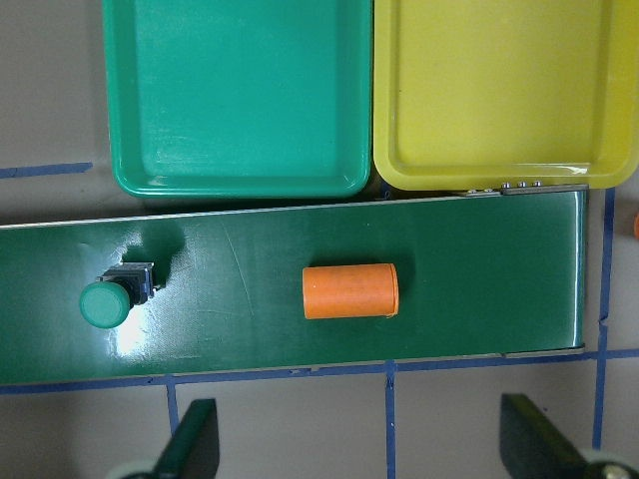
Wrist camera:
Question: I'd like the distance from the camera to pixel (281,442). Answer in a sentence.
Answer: The depth of pixel (281,442) is 52.5 centimetres.

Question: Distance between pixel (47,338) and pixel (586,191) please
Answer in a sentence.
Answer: distance from pixel (47,338) to pixel (586,191) is roughly 51.4 centimetres

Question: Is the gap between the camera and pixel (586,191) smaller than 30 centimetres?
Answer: No.

